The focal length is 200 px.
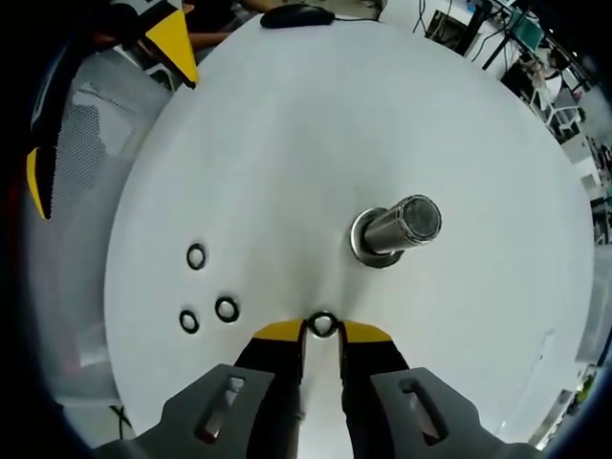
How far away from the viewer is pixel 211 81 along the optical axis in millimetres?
157

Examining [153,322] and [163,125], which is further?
[163,125]

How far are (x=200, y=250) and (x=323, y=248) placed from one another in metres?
0.087

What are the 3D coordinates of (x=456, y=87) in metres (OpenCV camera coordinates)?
(0.183, -0.187, 0.158)

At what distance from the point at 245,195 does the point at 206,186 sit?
35mm

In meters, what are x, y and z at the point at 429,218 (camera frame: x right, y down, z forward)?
(0.041, -0.005, 0.064)

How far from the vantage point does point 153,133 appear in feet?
0.488

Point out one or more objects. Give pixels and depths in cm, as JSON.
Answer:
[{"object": "table", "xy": [288, 143], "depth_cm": 14.0}, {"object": "washer", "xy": [324, 316], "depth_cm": 12.0}]

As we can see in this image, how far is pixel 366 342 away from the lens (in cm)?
8.0

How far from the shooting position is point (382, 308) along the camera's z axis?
12.2 cm

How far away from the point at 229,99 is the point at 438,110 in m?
0.206

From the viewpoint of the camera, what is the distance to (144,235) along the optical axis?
0.131 m

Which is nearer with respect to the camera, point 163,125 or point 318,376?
point 318,376

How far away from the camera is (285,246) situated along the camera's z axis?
12.9 centimetres

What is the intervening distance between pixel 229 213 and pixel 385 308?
12.4 cm

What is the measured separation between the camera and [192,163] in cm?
14.0

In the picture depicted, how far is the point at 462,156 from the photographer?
141 mm
